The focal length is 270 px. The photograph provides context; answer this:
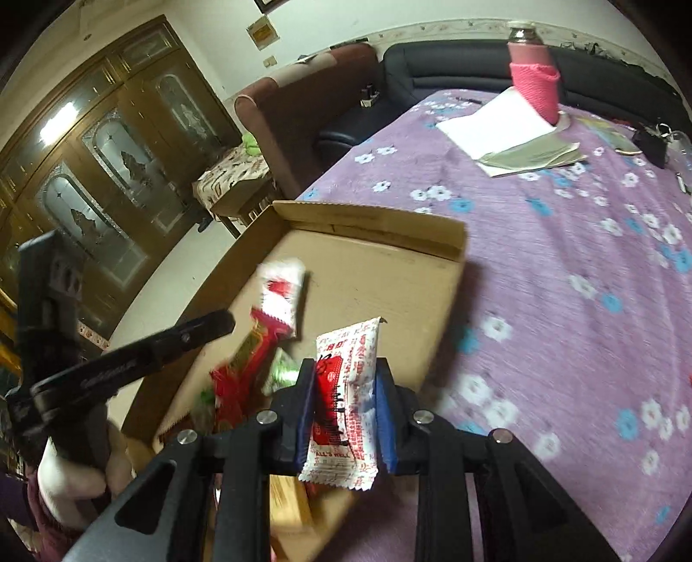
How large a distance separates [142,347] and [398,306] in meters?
0.167

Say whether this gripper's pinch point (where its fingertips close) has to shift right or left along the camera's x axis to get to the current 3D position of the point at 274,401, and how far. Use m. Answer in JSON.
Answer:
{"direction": "left", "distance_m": 0.025}

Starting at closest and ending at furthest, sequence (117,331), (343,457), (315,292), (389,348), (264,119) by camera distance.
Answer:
(343,457) → (389,348) → (315,292) → (264,119) → (117,331)

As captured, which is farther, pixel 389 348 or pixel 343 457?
pixel 389 348

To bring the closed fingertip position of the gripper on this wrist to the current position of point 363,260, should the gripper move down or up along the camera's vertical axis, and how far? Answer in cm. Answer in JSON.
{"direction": "up", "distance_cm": 6.9}

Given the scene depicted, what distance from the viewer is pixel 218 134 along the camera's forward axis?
7.983 ft

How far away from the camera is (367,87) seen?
1156 mm

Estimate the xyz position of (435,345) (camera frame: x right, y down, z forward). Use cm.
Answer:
(5.1, 2.5, 13.5)

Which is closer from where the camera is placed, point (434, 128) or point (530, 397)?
point (530, 397)

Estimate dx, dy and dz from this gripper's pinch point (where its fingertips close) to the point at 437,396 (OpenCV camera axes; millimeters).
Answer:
(59, 25, 22)

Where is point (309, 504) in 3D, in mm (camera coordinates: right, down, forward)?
(-20, 131, 131)

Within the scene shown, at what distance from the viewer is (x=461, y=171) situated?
0.844 feet

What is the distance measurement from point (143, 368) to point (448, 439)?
0.416 ft

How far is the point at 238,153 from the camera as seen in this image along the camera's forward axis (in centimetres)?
211.6

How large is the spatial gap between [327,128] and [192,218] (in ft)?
7.336

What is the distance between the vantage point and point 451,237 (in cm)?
18.1

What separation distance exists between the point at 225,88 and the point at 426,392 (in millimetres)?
3412

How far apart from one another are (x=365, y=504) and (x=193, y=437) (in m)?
0.119

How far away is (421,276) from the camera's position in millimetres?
199

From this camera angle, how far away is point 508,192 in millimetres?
216

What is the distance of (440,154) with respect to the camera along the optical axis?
11.29 inches

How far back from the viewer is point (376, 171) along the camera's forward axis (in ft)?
0.995

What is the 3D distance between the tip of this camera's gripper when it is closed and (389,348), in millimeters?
57

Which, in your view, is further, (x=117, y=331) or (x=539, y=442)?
(x=117, y=331)

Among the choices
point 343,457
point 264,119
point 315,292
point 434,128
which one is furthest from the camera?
point 264,119

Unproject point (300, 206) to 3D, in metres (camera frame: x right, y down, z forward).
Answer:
(-0.040, -0.090, 0.251)

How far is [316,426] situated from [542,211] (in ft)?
0.845
